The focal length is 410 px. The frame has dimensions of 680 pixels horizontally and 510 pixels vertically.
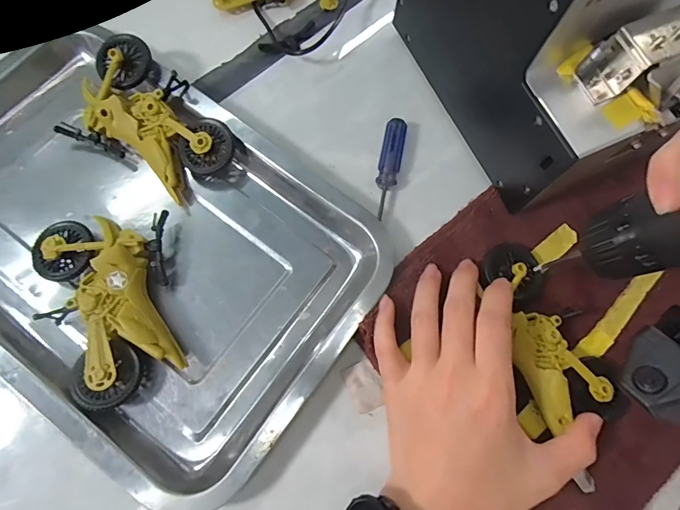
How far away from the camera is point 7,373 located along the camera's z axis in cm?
22.8

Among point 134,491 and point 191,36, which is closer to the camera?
point 134,491

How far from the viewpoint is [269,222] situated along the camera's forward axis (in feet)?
0.925

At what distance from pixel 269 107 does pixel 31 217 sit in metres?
0.179

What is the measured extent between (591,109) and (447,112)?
4.07 inches

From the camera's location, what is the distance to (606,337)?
26.3cm

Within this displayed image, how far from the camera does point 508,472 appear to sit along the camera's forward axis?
8.09 inches

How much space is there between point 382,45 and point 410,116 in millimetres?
64

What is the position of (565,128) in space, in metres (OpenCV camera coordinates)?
(0.121, -0.068, 0.219)

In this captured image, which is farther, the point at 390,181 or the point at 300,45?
the point at 300,45

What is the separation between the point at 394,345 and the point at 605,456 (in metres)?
0.143

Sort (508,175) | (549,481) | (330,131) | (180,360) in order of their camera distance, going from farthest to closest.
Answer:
(330,131)
(508,175)
(180,360)
(549,481)

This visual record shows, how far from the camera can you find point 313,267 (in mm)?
274

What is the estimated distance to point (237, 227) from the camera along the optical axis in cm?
28.0

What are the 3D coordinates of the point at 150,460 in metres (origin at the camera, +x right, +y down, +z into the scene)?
(-0.105, 0.114, 0.226)

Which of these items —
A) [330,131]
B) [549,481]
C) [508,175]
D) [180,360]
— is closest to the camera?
[549,481]

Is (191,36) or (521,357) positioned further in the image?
(191,36)

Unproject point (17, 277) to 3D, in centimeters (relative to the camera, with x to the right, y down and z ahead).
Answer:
(-20.7, 1.4, 26.3)

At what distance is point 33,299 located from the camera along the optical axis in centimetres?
25.9

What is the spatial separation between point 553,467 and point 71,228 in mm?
312

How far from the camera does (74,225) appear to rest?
0.260 metres

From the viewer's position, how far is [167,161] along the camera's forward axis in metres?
0.271

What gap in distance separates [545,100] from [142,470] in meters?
0.296
